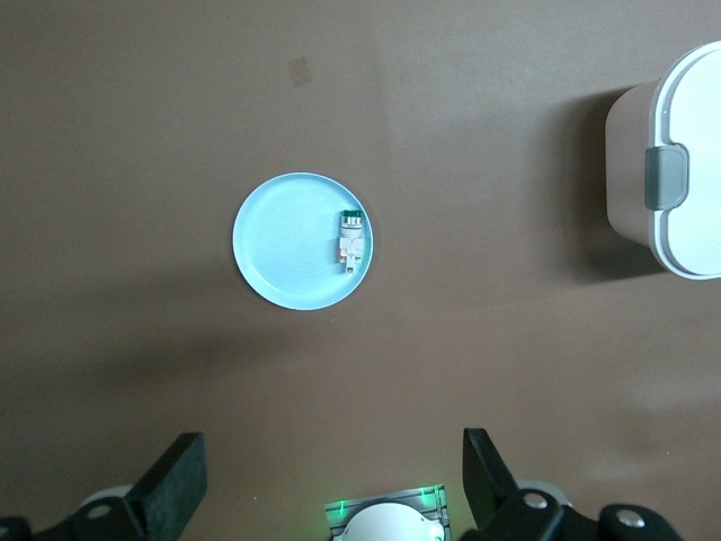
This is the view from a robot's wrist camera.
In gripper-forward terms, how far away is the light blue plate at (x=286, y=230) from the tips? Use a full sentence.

Only counting the approach direction, the light blue plate at (x=286, y=230) is forward of the fingertip plane by 16.9 inches.

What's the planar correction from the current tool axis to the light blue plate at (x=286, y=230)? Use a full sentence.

To line the gripper up with the light blue plate at (x=286, y=230) in its own frame, it should move 3.7 inches left and 3.3 inches up.

